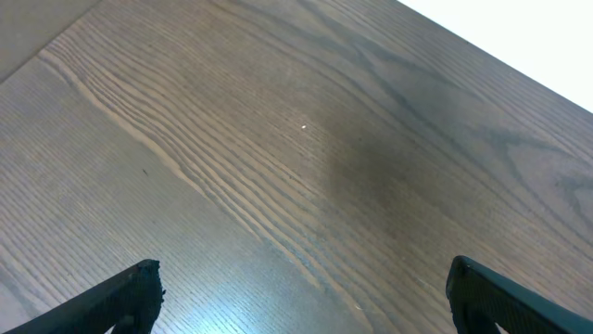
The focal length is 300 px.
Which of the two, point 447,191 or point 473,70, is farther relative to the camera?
point 473,70

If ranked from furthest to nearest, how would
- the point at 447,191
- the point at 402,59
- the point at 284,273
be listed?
the point at 402,59, the point at 447,191, the point at 284,273

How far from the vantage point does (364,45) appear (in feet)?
1.246

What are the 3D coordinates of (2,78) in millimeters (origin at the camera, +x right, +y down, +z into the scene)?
(-363, -110, 366)

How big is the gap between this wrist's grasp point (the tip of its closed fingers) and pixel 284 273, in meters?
0.223

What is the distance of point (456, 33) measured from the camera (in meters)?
0.385

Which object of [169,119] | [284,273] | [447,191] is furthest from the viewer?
[169,119]

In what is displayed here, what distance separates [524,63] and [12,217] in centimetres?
62.1

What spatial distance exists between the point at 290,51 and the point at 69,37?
28.6cm

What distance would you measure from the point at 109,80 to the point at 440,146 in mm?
404

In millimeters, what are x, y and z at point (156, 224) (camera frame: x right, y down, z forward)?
(-152, 60, 319)

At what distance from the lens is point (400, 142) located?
13.58 inches

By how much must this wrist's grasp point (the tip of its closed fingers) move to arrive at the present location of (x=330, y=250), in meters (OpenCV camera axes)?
(0.034, 0.051, 0.217)

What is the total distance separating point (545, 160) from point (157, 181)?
43.8cm

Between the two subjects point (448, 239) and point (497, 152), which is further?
point (497, 152)

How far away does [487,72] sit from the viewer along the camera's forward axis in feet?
1.215

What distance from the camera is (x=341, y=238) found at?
1.033 feet

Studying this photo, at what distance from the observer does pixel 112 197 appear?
1.072ft

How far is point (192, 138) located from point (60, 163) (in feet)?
0.493

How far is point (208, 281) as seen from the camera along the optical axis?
0.304m

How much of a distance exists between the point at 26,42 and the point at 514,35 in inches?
24.35

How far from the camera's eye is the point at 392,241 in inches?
12.38

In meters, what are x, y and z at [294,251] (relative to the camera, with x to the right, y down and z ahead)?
(-0.004, 0.087, 0.311)

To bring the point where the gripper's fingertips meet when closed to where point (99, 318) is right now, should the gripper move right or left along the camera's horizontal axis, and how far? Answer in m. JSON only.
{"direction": "left", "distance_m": 0.045}

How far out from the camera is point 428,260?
1.015 ft

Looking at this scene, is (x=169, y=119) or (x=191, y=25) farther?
(x=191, y=25)

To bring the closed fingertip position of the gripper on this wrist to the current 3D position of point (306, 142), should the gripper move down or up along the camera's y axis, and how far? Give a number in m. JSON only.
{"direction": "up", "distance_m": 0.063}
